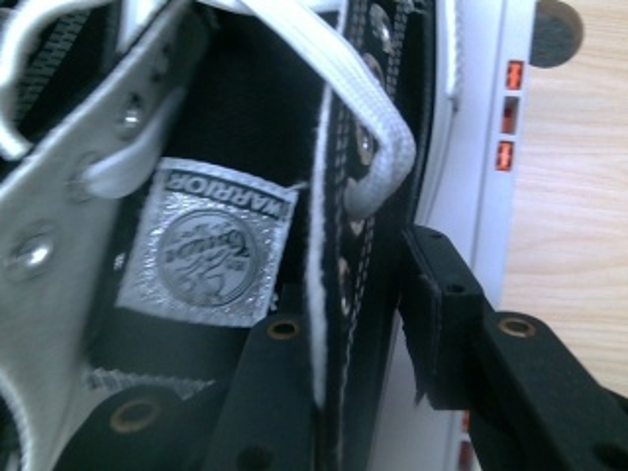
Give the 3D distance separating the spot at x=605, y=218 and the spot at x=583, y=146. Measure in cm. 5.1 cm
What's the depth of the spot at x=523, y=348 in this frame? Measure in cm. 6.6 cm
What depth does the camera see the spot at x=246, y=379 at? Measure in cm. 6.3 cm
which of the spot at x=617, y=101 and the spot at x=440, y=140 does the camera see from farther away the spot at x=617, y=101
